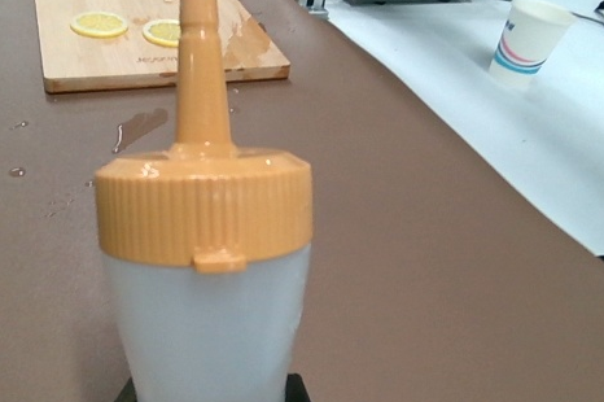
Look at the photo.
Would the claim 'the sauce bottle near x=205, y=331 sits to the left of the paper cup from the camera's view' be a mistake?
Answer: No
If a zoomed-in crop is centered on the sauce bottle near x=205, y=331 and I want it on the paper cup instead, which way do I slide the crop, right or left?
Answer: Right
